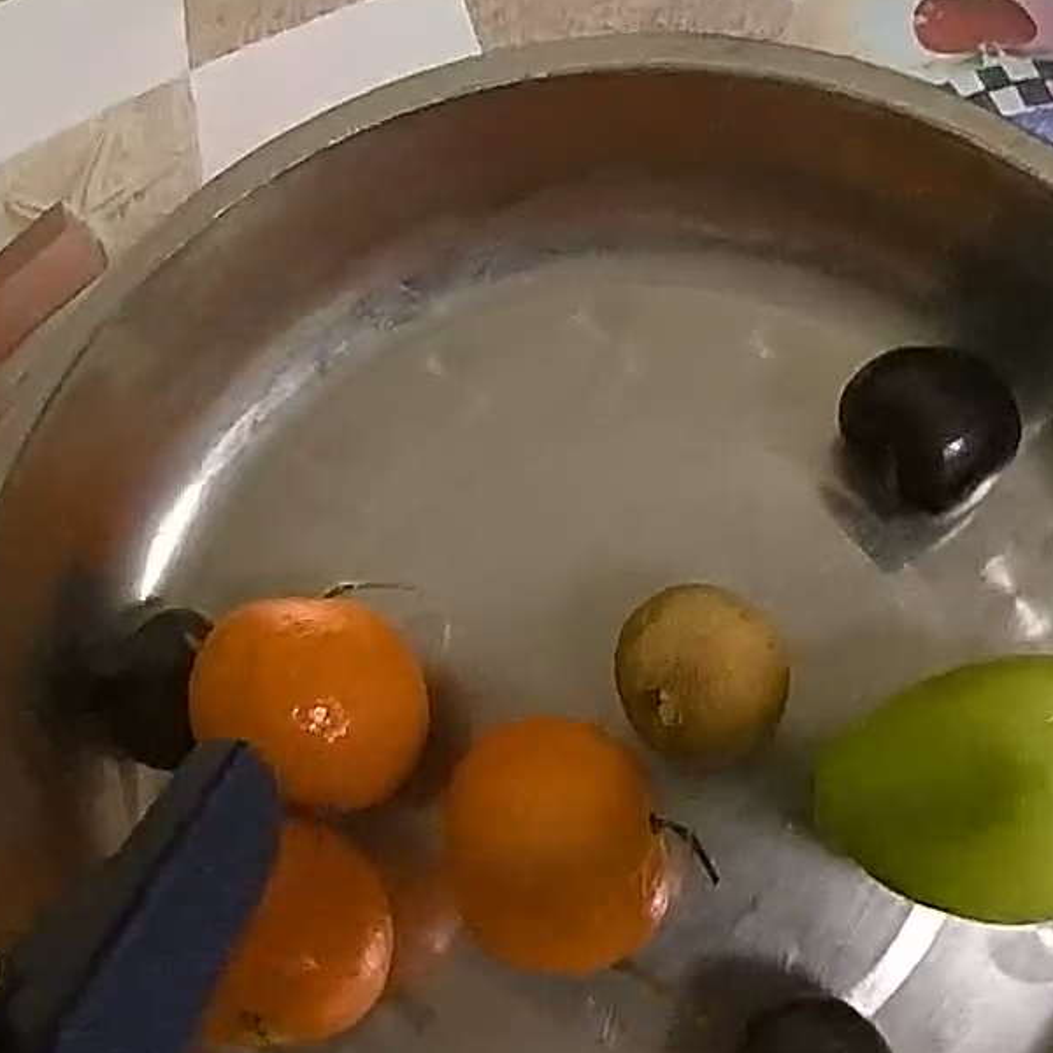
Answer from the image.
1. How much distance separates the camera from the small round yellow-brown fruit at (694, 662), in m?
The small round yellow-brown fruit at (694, 662) has a depth from the camera of 0.147 meters.
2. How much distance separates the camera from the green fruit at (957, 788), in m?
The green fruit at (957, 788) has a depth from the camera of 0.131 meters.
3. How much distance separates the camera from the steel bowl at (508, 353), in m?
The steel bowl at (508, 353) has a depth from the camera of 0.187 meters.
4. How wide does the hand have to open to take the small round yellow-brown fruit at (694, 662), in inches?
The physical width of the small round yellow-brown fruit at (694, 662) comes out to 1.0 inches.
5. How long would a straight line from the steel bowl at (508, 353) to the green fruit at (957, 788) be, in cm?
Between the steel bowl at (508, 353) and the green fruit at (957, 788), the distance is 10.6 centimeters.
